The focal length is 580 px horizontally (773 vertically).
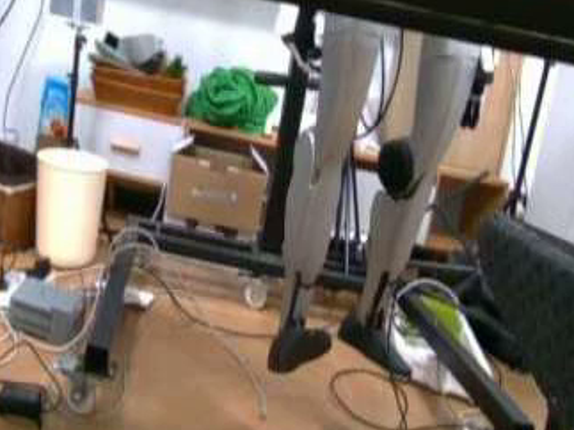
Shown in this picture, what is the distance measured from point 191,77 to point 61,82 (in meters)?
0.598

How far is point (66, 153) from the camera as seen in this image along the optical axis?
1.979 meters

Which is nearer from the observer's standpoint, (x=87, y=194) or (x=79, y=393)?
(x=79, y=393)

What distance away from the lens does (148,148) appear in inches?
92.86

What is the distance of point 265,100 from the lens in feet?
8.159

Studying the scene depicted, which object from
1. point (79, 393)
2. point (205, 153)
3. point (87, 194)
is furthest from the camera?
point (205, 153)

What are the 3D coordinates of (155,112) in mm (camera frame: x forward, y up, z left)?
(2351, 319, 547)

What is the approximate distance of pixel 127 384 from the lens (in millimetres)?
1426

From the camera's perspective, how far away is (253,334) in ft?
6.134

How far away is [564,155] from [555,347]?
2.416 meters

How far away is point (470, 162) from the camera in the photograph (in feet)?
8.605

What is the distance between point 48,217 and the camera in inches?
73.07

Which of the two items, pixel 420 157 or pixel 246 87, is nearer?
pixel 420 157

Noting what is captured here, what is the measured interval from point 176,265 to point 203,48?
856 millimetres

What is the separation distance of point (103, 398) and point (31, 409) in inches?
7.49

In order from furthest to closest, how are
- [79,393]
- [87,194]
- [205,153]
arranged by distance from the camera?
[205,153], [87,194], [79,393]

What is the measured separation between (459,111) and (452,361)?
65.3 centimetres

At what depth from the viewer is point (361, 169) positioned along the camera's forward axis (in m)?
2.557

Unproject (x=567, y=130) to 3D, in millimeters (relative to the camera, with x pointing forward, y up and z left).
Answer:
(2323, 231, -1004)

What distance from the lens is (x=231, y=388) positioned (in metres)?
1.563

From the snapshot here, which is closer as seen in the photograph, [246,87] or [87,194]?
[87,194]

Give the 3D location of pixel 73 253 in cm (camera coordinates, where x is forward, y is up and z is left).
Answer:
(189.9, -10.0, 73.3)

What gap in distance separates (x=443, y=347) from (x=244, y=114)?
3.489 feet
